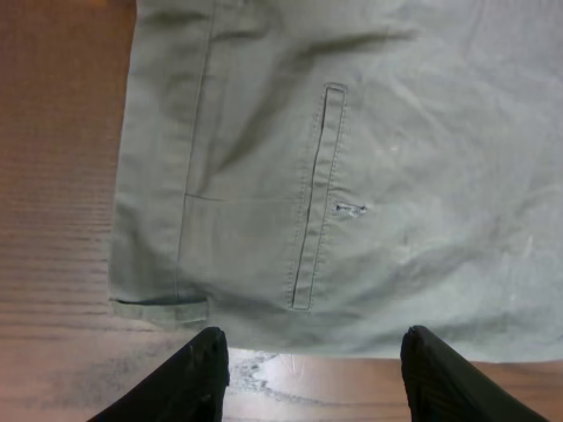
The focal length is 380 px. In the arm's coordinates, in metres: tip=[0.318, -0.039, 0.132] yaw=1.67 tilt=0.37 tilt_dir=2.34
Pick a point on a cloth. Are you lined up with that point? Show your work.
Cloth: at (402, 165)
Where the gripper would land: (244, 217)
Error right in the image ≈ 0.101 m
Error up in the image ≈ 0.029 m
Image right, in the arm's axes = (cos(yaw), sin(yaw)) = (cos(1.67), sin(1.67)) = (-0.099, 0.995)
Image up, in the arm's axes = (-sin(yaw), cos(yaw)) = (-0.995, -0.099)
Move = error right · image right + error up · image up = 0.101 · (-0.099, 0.995) + 0.029 · (-0.995, -0.099) = (-0.039, 0.098) m
Target = tip + move = (0.318, -0.039) + (-0.039, 0.098) = (0.279, 0.059) m
Distance to move = √((-0.039)² + 0.098²) = 0.105 m
Lined up (within 0.02 m)? 0.105 ≥ 0.02, so no
